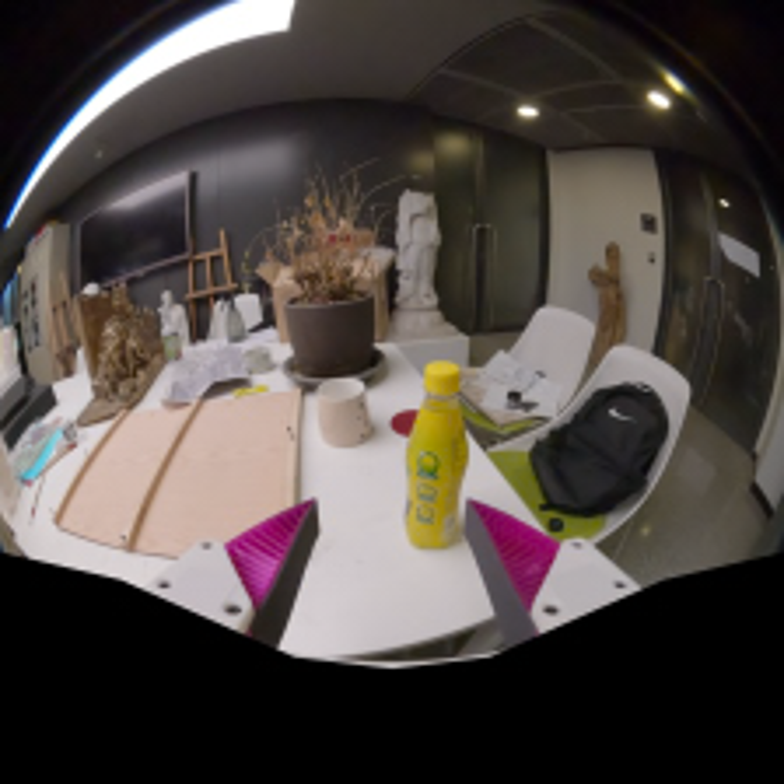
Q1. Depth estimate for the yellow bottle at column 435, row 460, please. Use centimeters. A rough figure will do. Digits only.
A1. 27

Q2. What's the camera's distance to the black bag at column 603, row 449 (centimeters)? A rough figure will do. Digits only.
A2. 67

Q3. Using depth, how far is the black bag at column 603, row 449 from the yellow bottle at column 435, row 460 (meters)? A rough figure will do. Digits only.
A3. 0.67

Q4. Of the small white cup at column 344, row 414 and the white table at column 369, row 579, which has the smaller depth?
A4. white table

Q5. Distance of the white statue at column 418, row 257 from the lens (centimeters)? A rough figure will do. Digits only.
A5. 233

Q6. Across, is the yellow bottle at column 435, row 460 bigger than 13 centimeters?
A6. nope

